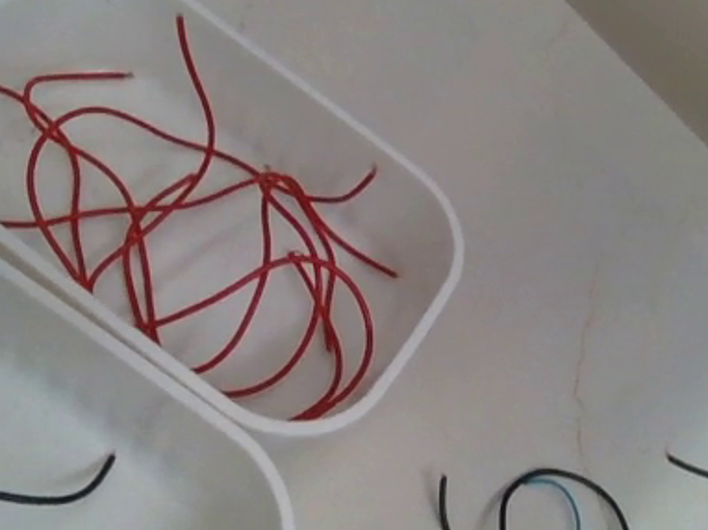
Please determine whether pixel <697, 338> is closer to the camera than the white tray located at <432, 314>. No
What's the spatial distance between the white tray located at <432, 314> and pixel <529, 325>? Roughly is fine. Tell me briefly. Close to 120 mm.
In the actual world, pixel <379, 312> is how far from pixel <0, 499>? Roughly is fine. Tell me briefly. It comes to 200 mm.
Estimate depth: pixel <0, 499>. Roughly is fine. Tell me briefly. Somewhere near 285 mm.
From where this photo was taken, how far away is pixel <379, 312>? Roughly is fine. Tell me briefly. Roughly 391 mm.
